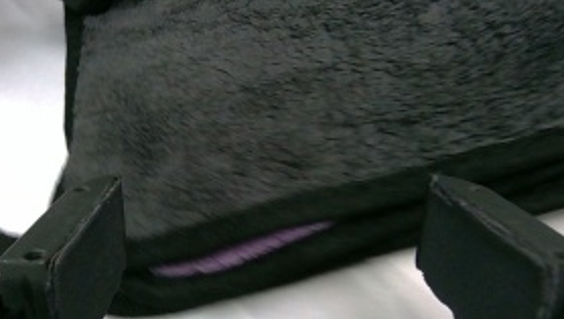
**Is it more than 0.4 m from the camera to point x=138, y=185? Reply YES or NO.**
NO.

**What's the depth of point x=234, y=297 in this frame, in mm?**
I'd say 136 mm.

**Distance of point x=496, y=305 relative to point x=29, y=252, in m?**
Approximately 0.078 m.

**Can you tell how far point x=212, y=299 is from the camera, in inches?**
5.3 in from the camera.

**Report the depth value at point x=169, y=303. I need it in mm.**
About 134 mm.

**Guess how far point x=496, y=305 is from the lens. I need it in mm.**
I'd say 79 mm.

